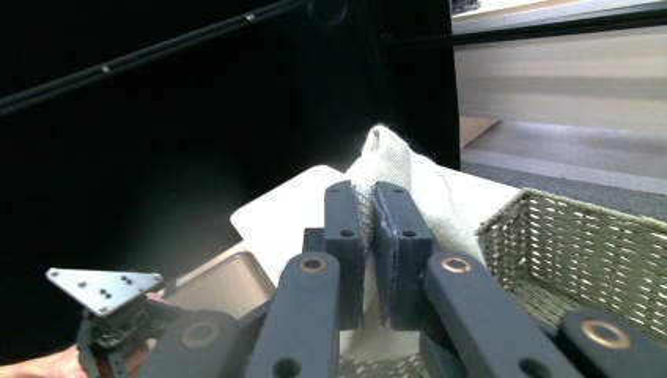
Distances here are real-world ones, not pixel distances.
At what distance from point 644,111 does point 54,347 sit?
2.232 m

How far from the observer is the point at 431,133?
60.32 inches

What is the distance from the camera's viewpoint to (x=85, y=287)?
311 millimetres

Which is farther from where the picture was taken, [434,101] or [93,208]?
[434,101]

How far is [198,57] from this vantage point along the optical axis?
122.0 cm

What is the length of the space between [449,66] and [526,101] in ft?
1.455

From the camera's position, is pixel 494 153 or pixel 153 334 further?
pixel 494 153

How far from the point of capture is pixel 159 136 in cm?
121.4

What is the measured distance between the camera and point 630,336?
0.053 m

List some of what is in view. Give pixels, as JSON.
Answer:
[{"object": "sock", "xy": [397, 169]}]

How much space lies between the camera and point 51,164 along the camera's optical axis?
1.068 m

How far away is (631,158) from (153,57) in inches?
75.50

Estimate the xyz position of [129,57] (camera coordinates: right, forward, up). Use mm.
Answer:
(-660, 1102, 423)

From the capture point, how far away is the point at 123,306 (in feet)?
1.044

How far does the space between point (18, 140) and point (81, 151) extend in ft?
0.498

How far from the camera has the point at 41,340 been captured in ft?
3.858

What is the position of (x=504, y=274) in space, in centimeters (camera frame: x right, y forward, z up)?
(18.1, 36.0, -9.2)

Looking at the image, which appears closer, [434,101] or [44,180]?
[44,180]
